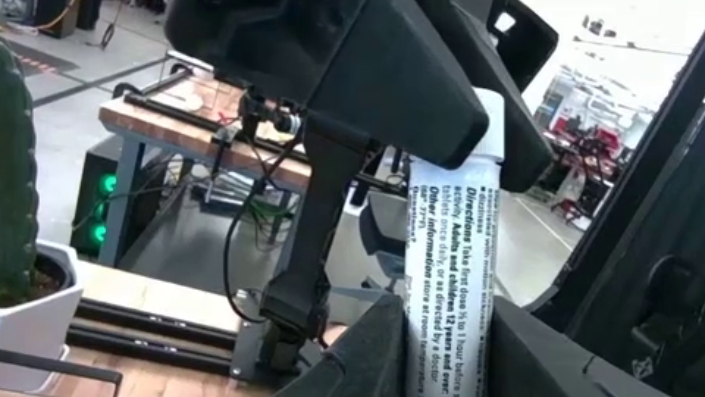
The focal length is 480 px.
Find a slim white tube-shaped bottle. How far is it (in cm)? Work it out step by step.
Location: (454, 194)
Opposite edges: (408, 275), (493, 280)
Size in the image = sqrt((493 - 408)**2 + (280 - 275)**2) = 85 px
Real size ~ 1.7 cm
Depth = focal length * real size / size in the image = 480 * 1.7 / 85 = 9.6 cm
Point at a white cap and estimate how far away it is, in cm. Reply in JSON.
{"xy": [489, 146], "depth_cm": 9.3}
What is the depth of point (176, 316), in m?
0.71
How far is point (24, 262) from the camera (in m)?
0.46
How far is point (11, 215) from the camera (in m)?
0.43
